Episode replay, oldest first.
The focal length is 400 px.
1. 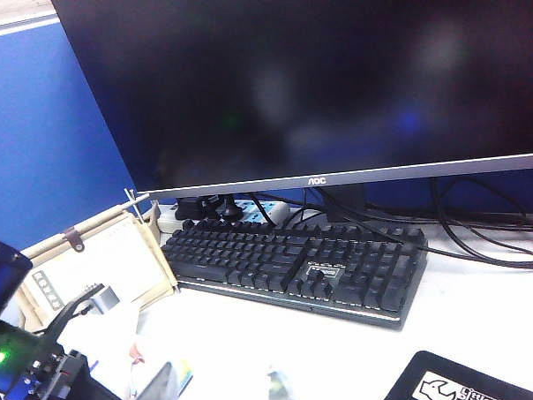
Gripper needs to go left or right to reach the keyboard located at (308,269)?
right

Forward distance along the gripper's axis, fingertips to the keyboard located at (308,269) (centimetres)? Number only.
34.7

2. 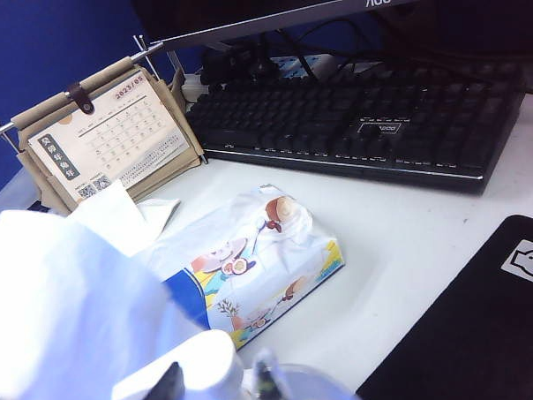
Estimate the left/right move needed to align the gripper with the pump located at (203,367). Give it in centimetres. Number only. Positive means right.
-0.7

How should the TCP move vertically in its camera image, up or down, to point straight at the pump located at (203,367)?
down

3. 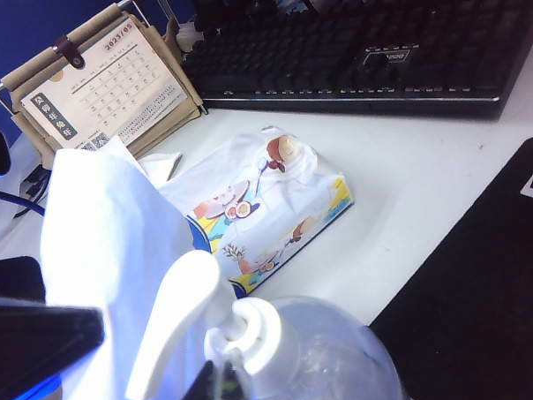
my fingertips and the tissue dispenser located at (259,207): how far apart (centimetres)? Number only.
19.1

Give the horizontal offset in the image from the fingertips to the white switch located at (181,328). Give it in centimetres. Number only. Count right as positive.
-1.0

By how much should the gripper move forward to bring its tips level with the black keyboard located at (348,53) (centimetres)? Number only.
36.0

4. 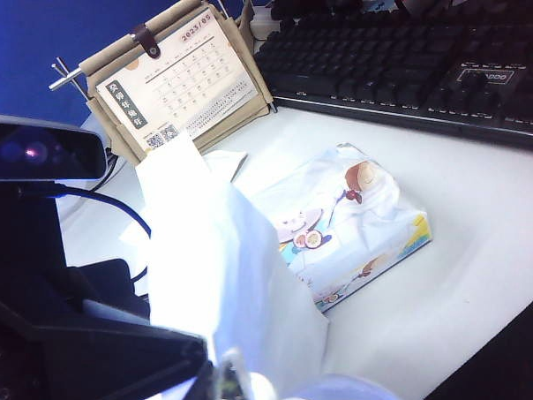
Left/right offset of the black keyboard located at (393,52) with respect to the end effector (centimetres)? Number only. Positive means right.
+14.0

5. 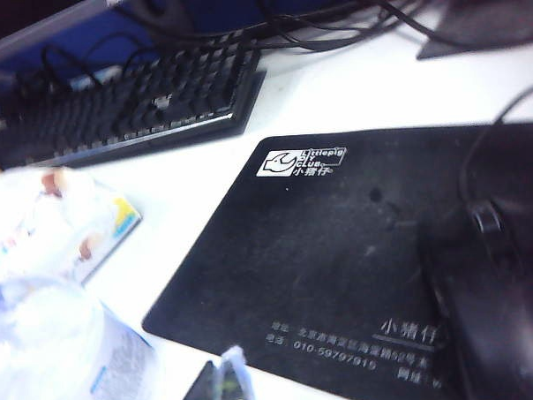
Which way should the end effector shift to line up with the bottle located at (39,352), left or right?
left

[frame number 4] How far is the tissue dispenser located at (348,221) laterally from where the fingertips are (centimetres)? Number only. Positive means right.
+6.7

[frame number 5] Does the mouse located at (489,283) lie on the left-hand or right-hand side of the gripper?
right

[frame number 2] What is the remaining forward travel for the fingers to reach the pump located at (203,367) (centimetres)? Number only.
1.8

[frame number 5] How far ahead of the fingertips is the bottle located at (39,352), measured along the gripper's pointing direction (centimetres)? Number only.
5.1

